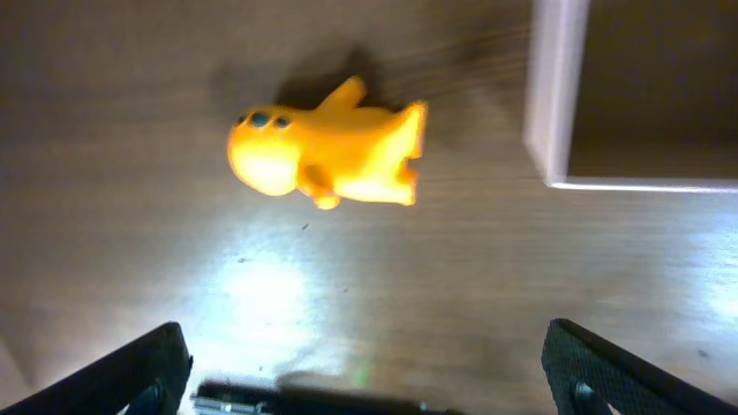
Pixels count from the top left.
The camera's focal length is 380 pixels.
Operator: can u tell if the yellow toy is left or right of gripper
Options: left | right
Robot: left
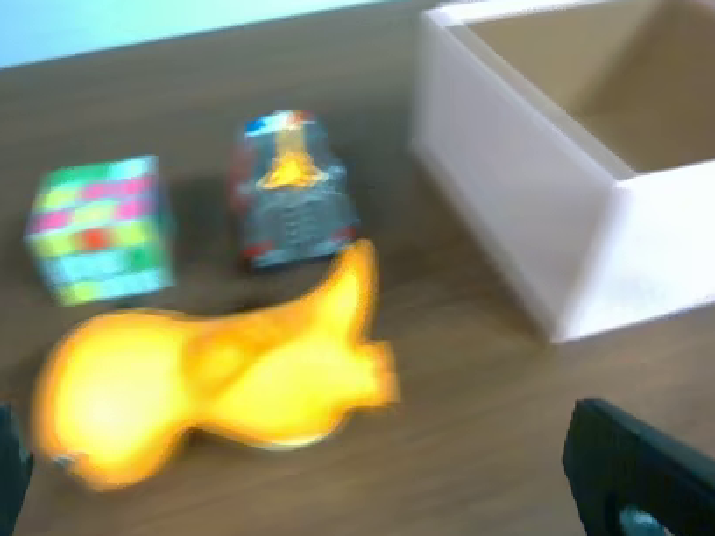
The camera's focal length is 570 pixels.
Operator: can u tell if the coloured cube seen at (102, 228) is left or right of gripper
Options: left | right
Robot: left
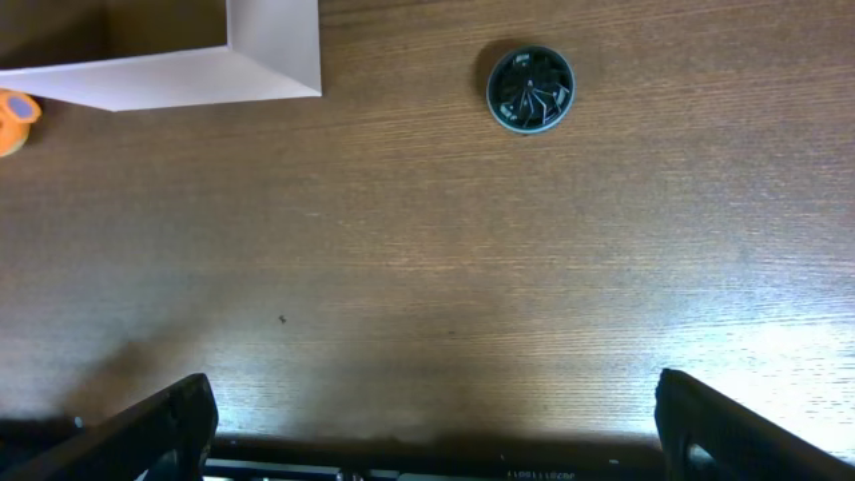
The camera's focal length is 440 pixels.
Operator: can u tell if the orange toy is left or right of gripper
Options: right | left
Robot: left
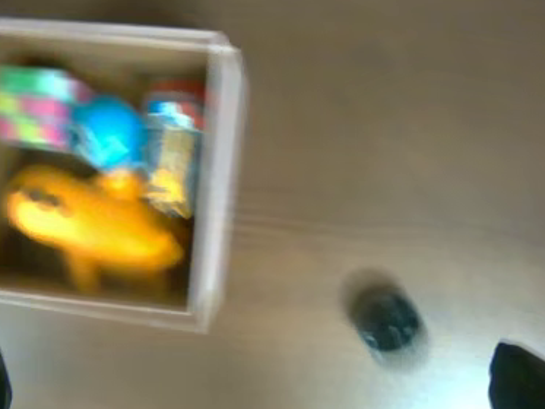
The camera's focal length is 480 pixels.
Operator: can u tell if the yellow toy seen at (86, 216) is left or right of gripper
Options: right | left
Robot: left
